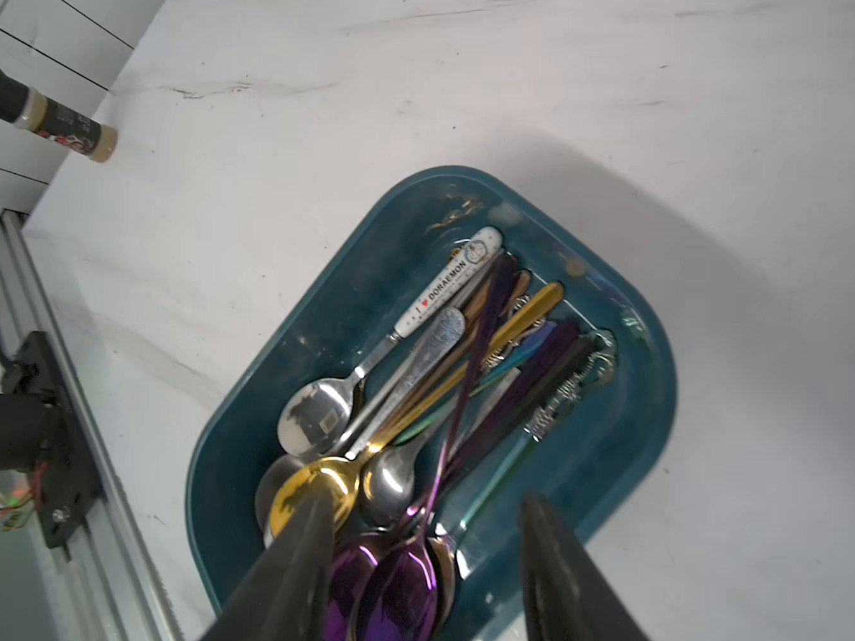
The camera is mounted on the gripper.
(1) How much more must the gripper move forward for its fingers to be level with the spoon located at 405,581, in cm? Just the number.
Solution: 6.7
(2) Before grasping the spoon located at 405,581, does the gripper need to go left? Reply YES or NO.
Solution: YES
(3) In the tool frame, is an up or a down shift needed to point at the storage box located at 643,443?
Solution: down
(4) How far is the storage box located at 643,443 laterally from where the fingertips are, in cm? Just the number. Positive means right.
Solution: 7.9
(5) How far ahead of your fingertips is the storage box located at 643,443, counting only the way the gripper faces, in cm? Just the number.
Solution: 5.1
